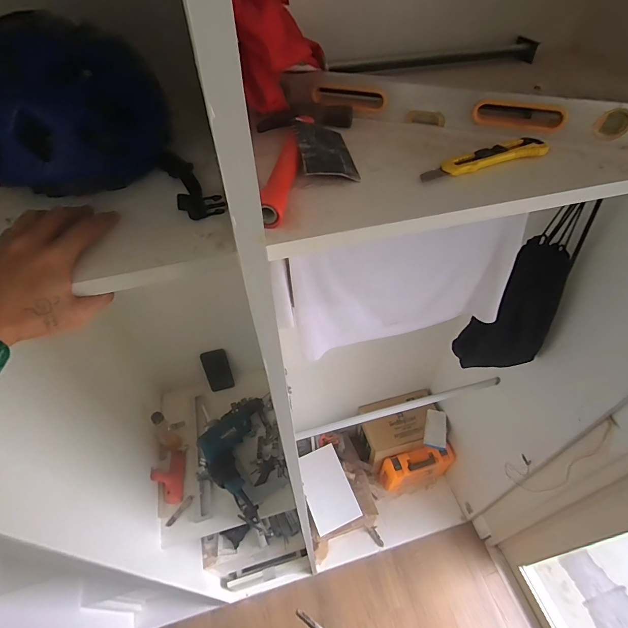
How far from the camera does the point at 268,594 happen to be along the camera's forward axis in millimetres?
1552

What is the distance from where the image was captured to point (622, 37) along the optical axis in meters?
0.641

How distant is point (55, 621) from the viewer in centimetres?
112.6

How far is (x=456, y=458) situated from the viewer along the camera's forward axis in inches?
67.35

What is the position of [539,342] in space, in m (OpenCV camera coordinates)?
(0.630, 0.079, 0.995)

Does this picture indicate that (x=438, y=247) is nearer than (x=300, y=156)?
No

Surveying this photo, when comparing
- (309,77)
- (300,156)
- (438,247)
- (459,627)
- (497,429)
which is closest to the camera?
(300,156)

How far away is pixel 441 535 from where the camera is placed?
170.1 centimetres

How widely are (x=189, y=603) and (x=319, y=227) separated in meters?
1.855

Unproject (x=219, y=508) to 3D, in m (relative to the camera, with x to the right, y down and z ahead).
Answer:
(-0.259, 0.531, 0.974)

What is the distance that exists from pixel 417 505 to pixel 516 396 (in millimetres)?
912

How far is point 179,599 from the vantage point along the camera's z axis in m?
1.537

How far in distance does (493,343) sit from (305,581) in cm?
135.8

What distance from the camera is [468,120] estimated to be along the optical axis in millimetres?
475

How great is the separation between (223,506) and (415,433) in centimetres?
103.4

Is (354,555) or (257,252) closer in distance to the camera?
(257,252)

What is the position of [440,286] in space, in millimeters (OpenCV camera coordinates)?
(275, -60, 778)

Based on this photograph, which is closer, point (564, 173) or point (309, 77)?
point (564, 173)

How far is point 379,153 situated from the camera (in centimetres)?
44.9

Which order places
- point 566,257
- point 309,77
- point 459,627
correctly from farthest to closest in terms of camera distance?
point 459,627 → point 566,257 → point 309,77

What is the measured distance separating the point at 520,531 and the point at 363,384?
896 millimetres

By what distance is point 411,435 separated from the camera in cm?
169.3

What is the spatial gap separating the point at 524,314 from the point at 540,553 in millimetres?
1209
